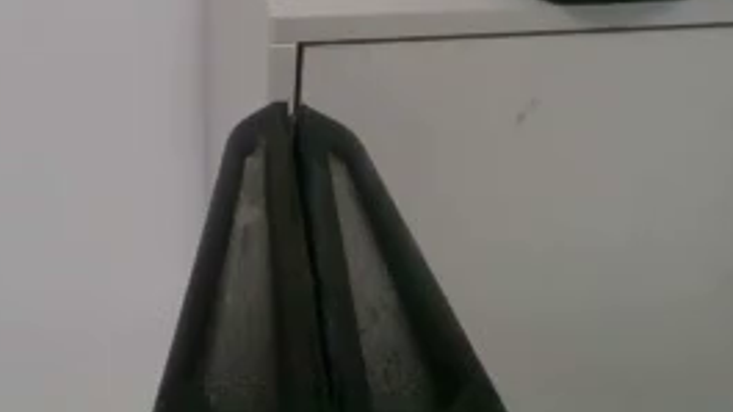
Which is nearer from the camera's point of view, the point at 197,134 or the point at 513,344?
the point at 513,344

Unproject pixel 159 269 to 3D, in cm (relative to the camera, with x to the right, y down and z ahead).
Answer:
(-17.8, 5.4, 74.9)

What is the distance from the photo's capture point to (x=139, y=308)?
0.773 meters

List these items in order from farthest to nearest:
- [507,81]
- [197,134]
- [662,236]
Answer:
[197,134]
[662,236]
[507,81]

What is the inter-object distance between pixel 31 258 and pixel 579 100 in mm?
514

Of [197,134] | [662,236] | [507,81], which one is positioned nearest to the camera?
[507,81]

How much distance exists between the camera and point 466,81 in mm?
331

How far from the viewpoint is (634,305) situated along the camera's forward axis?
448 millimetres

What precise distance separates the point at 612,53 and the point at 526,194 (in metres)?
0.067

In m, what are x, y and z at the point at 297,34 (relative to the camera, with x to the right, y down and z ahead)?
(-0.024, -0.057, 0.299)

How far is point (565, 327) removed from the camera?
446mm

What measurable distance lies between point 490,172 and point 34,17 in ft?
1.239

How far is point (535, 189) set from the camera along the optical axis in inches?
14.86

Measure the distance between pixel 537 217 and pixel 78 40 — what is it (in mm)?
371

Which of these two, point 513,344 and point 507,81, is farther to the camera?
point 513,344

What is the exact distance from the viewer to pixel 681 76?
35.9 centimetres

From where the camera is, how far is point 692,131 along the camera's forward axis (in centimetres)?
38.0

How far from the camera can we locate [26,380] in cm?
80.0

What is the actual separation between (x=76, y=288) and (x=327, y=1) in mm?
518

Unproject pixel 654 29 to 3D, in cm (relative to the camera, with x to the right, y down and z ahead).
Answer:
(10.1, -6.4, 34.0)

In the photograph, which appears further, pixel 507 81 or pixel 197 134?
pixel 197 134

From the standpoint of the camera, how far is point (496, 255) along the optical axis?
1.305 feet

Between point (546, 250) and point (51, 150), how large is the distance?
0.409 meters
